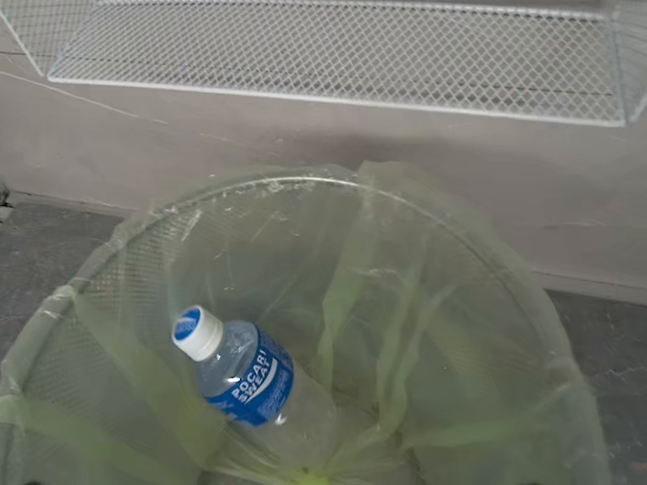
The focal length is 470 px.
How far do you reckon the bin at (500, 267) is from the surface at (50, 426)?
approximately 23.9 cm
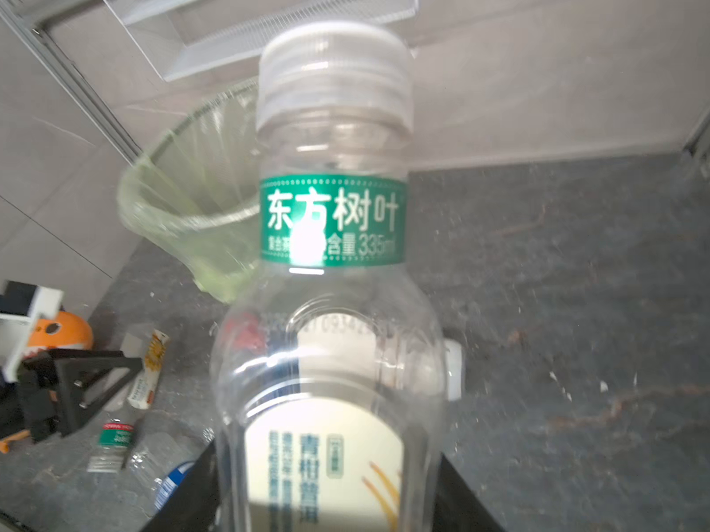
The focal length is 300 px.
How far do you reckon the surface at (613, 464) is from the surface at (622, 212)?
approximately 34.6 cm
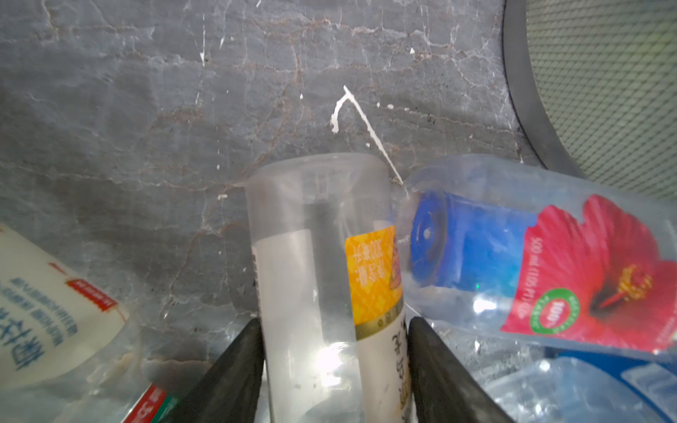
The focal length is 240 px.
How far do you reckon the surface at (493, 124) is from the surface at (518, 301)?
approximately 11.2 cm
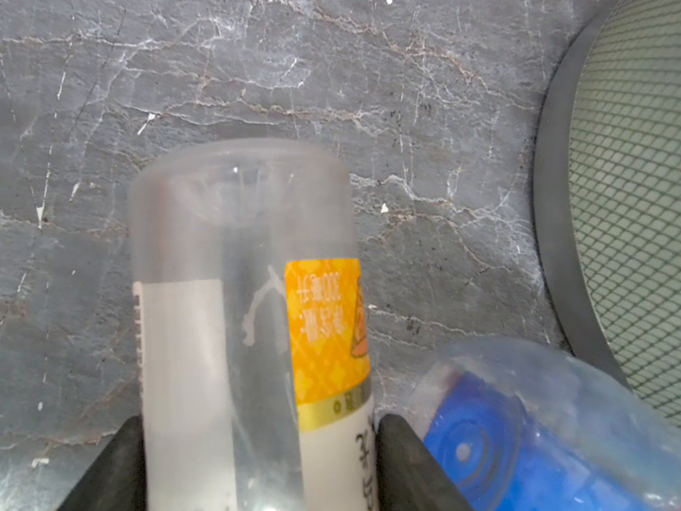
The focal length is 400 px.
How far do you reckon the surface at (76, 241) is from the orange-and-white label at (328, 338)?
approximately 8.7 cm
